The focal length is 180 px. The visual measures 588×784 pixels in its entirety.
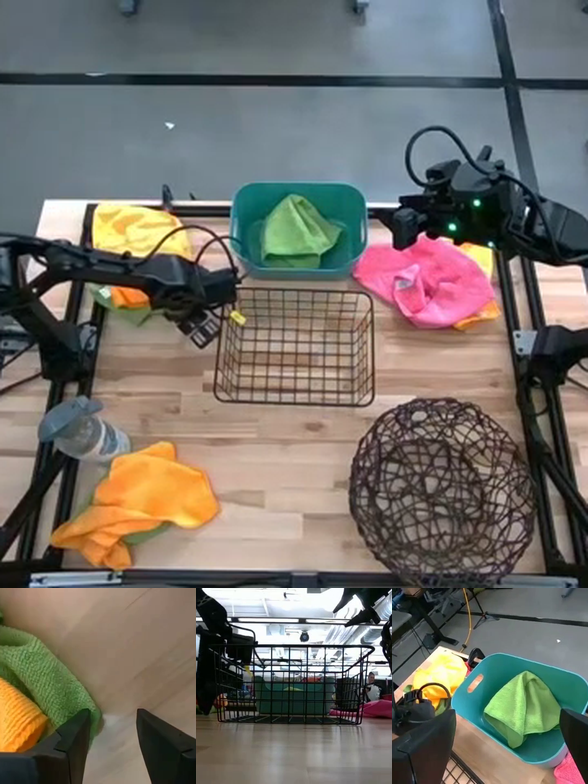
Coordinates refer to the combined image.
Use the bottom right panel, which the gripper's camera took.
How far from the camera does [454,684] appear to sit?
0.594 metres

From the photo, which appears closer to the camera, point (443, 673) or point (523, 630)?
point (443, 673)

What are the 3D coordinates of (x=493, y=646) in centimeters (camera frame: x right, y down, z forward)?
(3.9, -49.0, 220.6)

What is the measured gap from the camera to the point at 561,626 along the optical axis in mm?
1917

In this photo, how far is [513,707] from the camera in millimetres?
384

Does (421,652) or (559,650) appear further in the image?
(421,652)

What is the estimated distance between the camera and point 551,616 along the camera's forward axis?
2095 mm

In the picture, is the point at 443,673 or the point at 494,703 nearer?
the point at 494,703

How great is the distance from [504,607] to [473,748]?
8.643ft

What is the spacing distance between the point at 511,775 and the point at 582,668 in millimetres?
1375

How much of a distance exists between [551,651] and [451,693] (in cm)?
143.8

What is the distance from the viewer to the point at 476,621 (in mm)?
2772

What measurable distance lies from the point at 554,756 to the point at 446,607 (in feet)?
11.073

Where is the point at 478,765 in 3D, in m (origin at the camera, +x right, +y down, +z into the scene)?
(-0.027, 0.193, 0.430)

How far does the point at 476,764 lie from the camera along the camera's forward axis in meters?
0.434

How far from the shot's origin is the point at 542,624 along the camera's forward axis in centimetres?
207.7

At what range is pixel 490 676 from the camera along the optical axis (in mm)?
492
